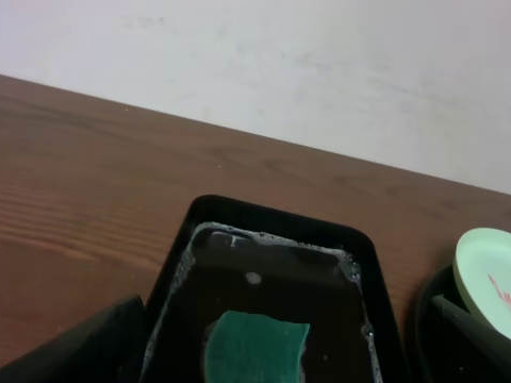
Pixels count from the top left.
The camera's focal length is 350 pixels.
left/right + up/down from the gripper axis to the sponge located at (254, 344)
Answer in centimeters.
2.2 centimeters left, 14.2 centimeters down.

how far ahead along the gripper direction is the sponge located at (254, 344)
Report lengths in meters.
0.110 meters.

